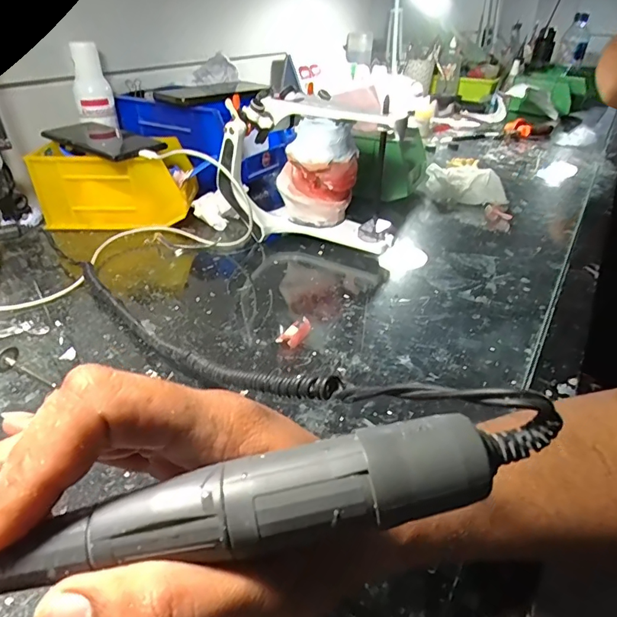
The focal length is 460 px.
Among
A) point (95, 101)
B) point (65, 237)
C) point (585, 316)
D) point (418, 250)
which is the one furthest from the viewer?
point (418, 250)

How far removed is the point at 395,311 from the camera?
422 millimetres

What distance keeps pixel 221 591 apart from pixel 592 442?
7.47 inches

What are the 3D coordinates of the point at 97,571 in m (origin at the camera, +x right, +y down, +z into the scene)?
(-0.055, 0.068, 0.119)

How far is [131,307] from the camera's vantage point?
41.8 cm

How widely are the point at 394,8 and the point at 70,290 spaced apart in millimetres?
1267

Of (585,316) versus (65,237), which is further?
(65,237)

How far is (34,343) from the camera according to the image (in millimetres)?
375

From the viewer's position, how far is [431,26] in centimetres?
135.2

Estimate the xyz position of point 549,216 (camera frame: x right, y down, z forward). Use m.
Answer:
(0.320, -0.122, 0.612)

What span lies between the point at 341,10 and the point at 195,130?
719mm

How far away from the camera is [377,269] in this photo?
0.51 meters

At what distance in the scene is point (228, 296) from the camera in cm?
44.1

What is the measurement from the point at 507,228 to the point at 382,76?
587mm

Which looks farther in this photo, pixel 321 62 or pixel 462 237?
pixel 321 62

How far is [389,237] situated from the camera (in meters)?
0.50

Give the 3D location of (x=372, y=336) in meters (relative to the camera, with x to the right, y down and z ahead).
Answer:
(0.054, 0.023, 0.391)

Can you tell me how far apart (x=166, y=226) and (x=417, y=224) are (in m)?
0.37

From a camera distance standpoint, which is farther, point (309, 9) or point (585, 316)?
point (309, 9)

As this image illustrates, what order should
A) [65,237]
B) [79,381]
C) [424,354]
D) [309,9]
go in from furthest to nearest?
[309,9] > [65,237] > [424,354] > [79,381]

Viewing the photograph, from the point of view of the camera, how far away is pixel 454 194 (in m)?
0.66

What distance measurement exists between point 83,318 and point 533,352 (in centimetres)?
38.2

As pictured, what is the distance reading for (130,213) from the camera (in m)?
0.55
